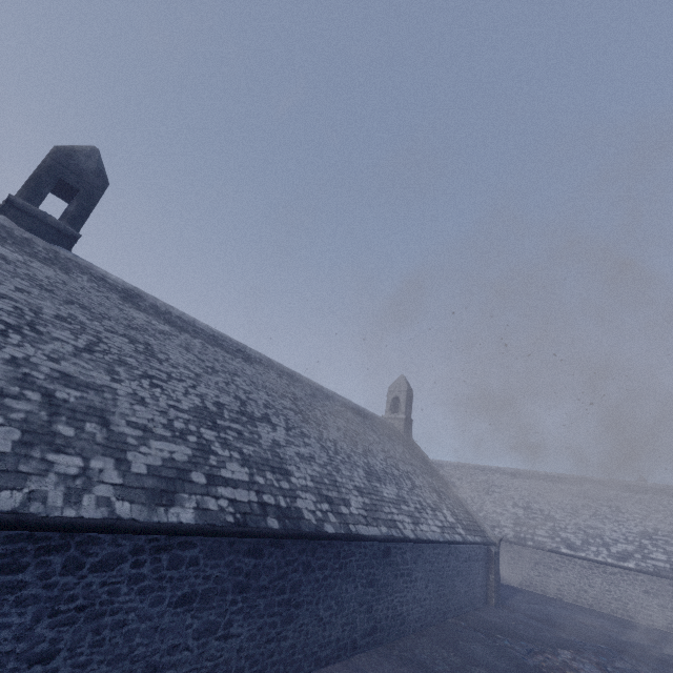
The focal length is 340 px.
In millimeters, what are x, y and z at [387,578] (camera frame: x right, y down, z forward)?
(1634, 7766, 10781)

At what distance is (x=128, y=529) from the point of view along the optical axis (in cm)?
516

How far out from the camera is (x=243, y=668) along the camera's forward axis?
258 inches

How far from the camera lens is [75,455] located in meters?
5.44

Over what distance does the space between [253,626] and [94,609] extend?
3328 mm

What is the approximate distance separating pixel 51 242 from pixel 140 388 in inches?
240

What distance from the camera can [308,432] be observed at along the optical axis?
41.9 ft

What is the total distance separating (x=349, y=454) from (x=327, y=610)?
5.81 m

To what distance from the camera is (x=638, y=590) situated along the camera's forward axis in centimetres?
2119

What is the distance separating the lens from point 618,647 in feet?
48.4

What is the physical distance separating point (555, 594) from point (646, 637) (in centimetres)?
643

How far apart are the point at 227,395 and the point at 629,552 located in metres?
28.9

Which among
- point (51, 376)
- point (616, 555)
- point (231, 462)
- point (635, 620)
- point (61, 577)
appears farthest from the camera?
point (616, 555)

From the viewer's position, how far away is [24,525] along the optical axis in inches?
168

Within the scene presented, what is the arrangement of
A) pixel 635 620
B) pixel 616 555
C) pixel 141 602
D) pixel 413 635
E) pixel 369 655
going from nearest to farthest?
1. pixel 141 602
2. pixel 369 655
3. pixel 413 635
4. pixel 635 620
5. pixel 616 555

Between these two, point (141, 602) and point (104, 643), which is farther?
point (141, 602)

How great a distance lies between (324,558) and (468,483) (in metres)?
29.5

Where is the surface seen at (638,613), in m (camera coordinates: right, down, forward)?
(18.68, 17.12, 20.80)

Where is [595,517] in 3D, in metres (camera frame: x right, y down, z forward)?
(20.02, 14.01, 25.98)

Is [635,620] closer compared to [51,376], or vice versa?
[51,376]

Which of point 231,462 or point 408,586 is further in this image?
point 408,586

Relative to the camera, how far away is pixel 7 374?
18.9 feet

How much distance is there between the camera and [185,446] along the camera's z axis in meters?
7.43
